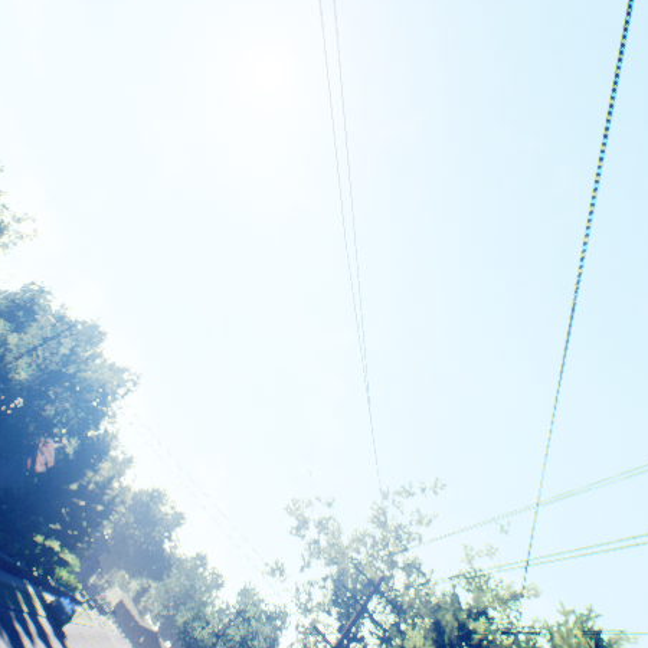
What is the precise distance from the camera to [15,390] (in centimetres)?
3066

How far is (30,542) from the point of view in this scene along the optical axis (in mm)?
32231

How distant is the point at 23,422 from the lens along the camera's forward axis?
30282mm

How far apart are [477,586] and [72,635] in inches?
1392

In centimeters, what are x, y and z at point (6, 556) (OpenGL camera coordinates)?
(-2120, -1529, -2948)

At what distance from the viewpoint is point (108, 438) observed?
110 feet

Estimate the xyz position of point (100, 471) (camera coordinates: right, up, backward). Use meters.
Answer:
(-18.19, -11.69, -36.06)

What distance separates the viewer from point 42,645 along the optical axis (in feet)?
89.2

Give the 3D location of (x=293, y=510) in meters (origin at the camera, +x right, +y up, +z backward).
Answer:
(-2.70, -14.03, -36.21)

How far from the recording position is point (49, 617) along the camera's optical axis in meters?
35.8

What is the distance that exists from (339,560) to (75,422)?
75.1 feet

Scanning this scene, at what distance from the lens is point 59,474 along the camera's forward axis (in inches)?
1230

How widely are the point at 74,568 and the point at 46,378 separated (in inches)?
1466

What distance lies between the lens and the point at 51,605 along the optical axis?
35.7m

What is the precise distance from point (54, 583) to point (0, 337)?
27.9 metres

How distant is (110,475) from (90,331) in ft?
44.4

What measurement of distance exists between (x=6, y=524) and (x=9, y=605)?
5.06 m

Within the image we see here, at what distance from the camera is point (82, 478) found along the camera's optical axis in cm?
3250

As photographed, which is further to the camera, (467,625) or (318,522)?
(318,522)
